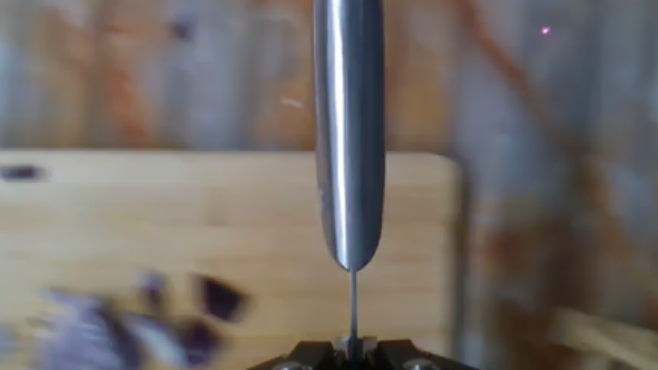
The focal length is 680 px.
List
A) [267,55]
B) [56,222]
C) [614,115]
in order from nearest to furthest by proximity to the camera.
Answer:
[56,222]
[267,55]
[614,115]

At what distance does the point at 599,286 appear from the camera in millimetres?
410

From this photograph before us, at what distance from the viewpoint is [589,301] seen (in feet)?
1.344

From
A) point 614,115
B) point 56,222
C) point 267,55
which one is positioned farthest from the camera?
point 614,115

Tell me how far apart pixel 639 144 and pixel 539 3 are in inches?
4.17

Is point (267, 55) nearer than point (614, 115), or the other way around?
point (267, 55)

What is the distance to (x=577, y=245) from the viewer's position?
407 mm

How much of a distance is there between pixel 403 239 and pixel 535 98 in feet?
0.387

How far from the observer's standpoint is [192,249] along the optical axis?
0.360 m

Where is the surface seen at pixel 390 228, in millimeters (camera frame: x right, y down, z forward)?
(34, 24, 373)

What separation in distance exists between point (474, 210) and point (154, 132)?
187mm

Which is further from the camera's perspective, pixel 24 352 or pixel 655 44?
pixel 655 44

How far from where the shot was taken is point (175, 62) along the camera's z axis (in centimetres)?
37.4

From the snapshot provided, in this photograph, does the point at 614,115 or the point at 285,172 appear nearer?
the point at 285,172

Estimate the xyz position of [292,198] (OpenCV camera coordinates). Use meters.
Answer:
(-0.020, 0.007, 0.366)

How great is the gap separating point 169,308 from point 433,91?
0.188m

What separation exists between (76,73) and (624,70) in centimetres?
31.5

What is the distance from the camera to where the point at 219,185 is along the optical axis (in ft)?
1.185

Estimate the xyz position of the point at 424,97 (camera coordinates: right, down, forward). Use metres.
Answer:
(0.056, -0.051, 0.391)

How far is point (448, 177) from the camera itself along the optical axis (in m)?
0.376

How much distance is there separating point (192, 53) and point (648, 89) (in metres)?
0.272

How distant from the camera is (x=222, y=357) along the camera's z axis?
1.199ft

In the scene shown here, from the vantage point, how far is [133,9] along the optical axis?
37.0 centimetres
